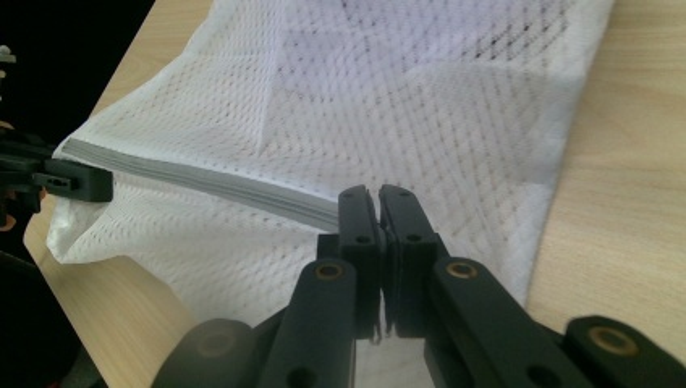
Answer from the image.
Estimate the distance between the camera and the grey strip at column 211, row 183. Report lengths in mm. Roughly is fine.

178 mm

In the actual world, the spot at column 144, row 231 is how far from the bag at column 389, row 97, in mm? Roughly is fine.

156 mm

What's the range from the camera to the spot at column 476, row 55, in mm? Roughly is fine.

154 mm

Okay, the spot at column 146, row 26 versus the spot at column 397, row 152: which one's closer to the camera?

the spot at column 397, row 152

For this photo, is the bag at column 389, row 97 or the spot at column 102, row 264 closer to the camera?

the bag at column 389, row 97

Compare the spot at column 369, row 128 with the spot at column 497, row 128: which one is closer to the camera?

the spot at column 497, row 128

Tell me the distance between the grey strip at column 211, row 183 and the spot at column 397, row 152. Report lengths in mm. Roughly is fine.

94 mm

